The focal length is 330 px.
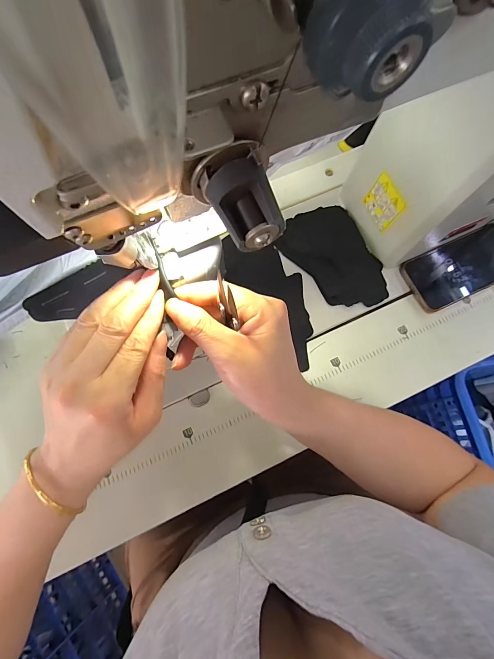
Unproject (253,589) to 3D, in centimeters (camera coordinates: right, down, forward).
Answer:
(0.4, 14.5, 18.2)

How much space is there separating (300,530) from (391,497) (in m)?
0.126

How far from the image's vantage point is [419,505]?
29.8cm

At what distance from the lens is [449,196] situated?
0.298 metres

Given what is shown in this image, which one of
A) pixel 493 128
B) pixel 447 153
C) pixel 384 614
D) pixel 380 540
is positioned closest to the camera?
pixel 384 614

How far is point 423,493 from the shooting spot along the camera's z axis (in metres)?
0.292

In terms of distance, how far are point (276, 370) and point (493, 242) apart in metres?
0.453

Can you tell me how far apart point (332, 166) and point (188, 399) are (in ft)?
1.243

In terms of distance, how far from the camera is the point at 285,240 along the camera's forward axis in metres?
0.431

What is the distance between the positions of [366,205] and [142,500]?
441 mm

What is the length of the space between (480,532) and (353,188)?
0.377 m

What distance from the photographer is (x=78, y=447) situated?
0.689 feet

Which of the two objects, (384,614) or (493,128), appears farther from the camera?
(493,128)

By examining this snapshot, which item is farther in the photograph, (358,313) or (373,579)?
(358,313)

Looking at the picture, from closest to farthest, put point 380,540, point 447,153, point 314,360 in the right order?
point 380,540 → point 447,153 → point 314,360

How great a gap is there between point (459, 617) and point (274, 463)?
216mm

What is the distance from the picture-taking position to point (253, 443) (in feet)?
1.228

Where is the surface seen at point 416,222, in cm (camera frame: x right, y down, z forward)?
(18.1, -11.4, 34.8)

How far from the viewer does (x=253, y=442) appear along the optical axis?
374 millimetres

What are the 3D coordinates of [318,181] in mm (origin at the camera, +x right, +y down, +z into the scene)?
(104, -215, 474)

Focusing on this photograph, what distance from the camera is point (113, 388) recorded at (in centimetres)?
20.1

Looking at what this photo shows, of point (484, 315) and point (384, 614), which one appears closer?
point (384, 614)

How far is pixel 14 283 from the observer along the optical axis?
26.9 cm
